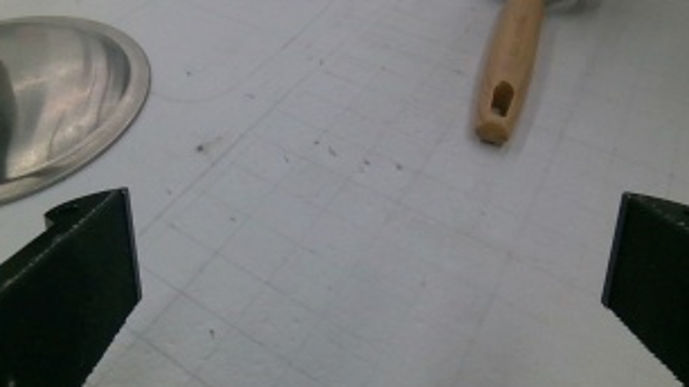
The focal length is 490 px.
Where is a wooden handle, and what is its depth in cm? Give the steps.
Location: (512, 52)
Opposite edges: (488, 58), (529, 70)
Size in pixels = √((529 - 488)² + (70 - 58)²) = 43 px
Actual size ≈ 2.1 cm
Distance = focal length × actual size / size in pixels = 490 × 2.1 / 43 = 23.9 cm
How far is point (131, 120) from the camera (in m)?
0.234
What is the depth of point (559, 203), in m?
0.204
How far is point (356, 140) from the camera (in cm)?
22.9
